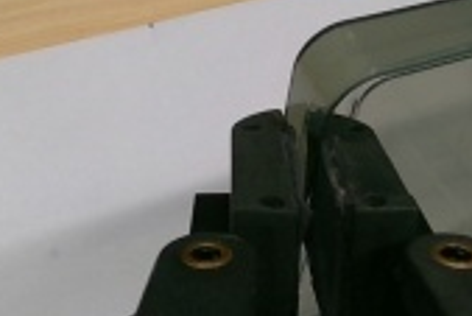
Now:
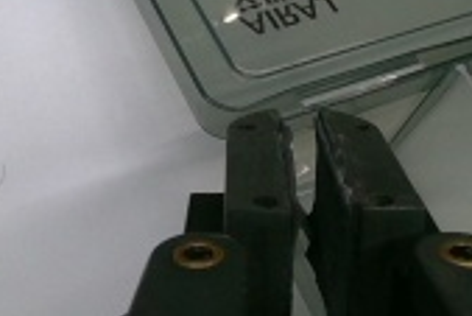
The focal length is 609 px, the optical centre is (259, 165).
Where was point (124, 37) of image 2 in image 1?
hidden
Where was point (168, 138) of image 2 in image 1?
out of view
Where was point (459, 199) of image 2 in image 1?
out of view
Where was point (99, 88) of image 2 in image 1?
out of view
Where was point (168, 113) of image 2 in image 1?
out of view
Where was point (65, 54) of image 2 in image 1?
out of view
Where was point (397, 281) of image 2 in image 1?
on the gripper
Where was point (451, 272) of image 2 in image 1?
on the gripper
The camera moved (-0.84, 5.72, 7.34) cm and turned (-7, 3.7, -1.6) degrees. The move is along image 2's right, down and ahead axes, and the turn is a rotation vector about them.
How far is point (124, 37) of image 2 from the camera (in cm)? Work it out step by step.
Same point in image 1: hidden, so can't triangulate
Estimated depth: about 16.5 cm
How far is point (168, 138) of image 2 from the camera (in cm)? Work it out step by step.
Same point in image 1: out of view, so can't triangulate
Estimated depth: about 15.4 cm
